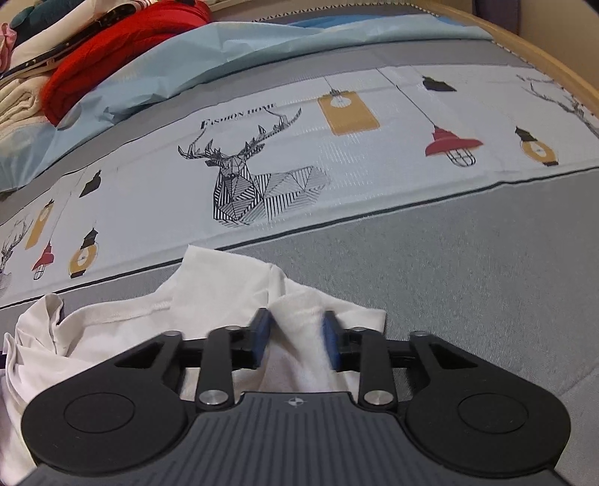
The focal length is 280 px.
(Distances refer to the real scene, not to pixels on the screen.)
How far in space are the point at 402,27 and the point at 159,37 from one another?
0.628 meters

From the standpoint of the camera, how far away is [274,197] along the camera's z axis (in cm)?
27.7

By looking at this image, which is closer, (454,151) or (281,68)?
(454,151)

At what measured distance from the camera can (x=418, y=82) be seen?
36.5 centimetres

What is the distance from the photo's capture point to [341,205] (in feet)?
0.833

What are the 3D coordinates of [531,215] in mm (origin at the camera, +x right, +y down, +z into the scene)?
(229, -35, 203)

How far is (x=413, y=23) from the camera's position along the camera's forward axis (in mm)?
540

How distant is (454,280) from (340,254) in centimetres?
9.5

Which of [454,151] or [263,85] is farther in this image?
[263,85]

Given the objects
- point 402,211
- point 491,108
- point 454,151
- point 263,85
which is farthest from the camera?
point 263,85

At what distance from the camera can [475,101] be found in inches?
12.51

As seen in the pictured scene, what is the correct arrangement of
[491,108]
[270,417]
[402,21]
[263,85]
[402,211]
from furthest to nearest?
[402,21], [263,85], [491,108], [402,211], [270,417]

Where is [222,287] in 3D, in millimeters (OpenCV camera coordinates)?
(-53, 26, 194)

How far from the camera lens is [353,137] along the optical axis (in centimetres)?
30.7

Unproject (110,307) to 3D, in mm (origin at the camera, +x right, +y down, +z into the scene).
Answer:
(-189, 57, 235)

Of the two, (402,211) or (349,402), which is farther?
(402,211)

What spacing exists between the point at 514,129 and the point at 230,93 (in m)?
0.482

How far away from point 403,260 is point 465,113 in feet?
0.870

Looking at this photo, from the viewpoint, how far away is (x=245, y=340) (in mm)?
94

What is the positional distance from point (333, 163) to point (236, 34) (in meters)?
0.495

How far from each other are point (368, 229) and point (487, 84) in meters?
0.406

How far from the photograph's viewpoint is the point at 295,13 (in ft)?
2.748

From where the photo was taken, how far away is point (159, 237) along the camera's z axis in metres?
0.284
